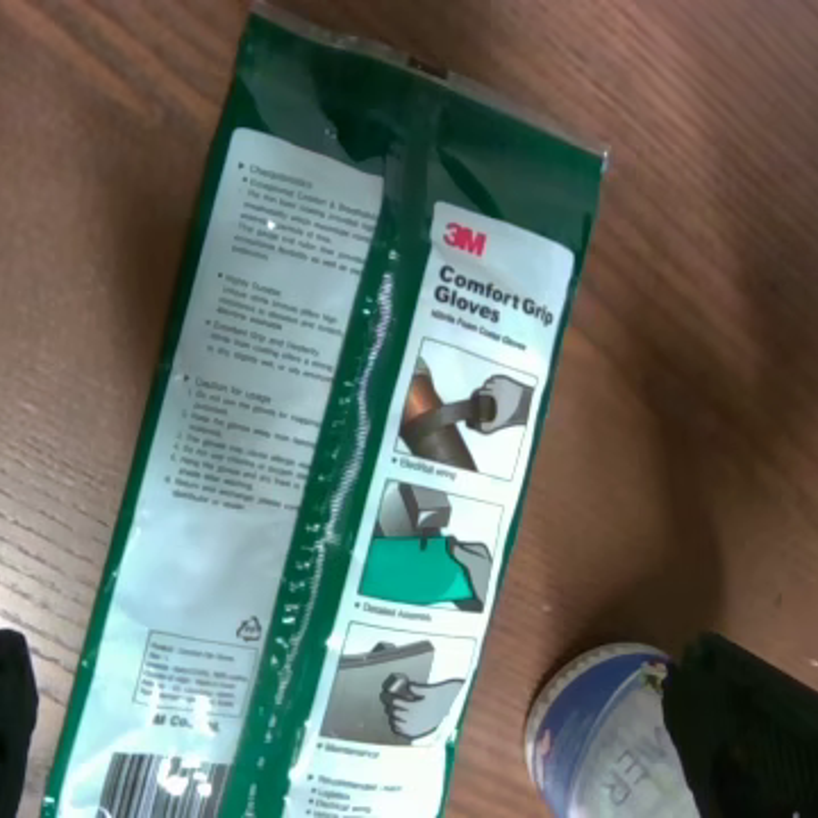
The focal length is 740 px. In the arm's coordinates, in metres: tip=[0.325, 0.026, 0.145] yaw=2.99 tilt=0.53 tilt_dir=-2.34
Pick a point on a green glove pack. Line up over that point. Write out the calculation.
Green glove pack: pixel (398, 203)
Going straight down, the gripper lands at: (200, 503)
Gap right in the picture ≈ 0.063 m
Gap up in the picture ≈ 0.097 m
Picture right, in the arm's axes = (cos(yaw), sin(yaw)) = (cos(2.99), sin(2.99)) = (-0.989, 0.151)
Picture up, in the arm's axes = (-sin(yaw), cos(yaw)) = (-0.151, -0.989)
Move = gap right × picture right + gap up × picture up = 0.063 × (-0.989, 0.151) + 0.097 × (-0.151, -0.989) = (-0.077, -0.086) m
Target = tip + move = (0.325, 0.026) + (-0.077, -0.086) = (0.248, -0.060) m
Length of the move = √((-0.077)² + (-0.086)²) = 0.115 m
Lined up before the move (within 0.02 m)? 0.115 ≥ 0.02, so no
